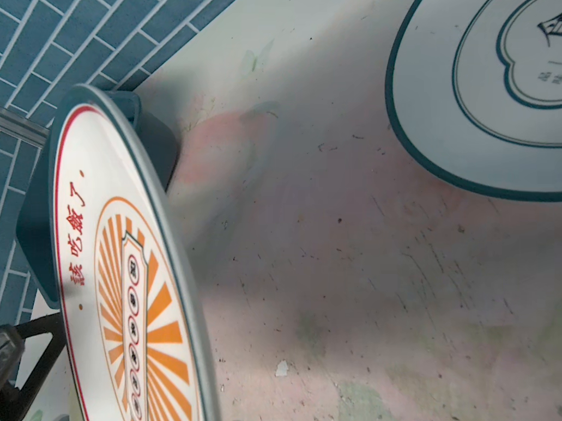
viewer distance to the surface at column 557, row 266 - 0.199 metres.
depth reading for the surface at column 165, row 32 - 0.541 metres.
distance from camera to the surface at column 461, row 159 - 0.229 metres.
